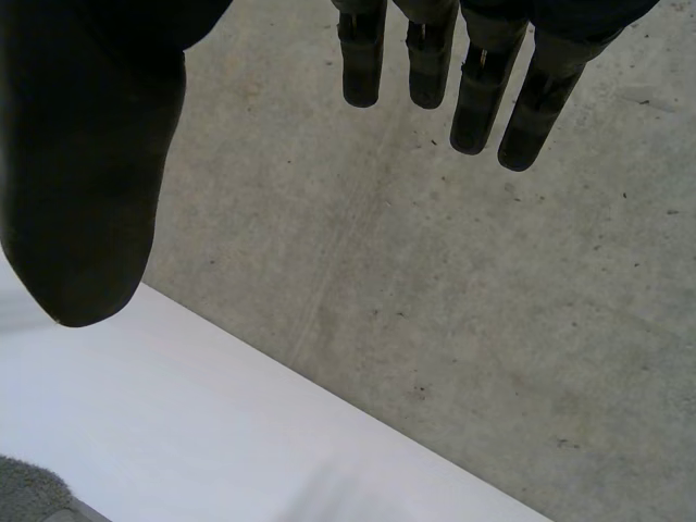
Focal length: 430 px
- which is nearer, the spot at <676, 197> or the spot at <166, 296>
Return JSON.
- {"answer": "spot at <676, 197>"}
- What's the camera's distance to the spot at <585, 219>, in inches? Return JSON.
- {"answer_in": 22.7}
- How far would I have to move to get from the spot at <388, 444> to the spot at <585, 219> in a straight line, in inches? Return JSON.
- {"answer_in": 16.5}
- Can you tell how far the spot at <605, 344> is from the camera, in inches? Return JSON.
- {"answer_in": 22.5}
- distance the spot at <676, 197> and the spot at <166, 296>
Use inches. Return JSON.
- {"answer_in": 32.2}
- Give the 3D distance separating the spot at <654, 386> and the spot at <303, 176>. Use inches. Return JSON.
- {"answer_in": 22.9}
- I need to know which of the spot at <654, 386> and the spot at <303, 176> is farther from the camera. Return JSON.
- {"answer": "spot at <303, 176>"}
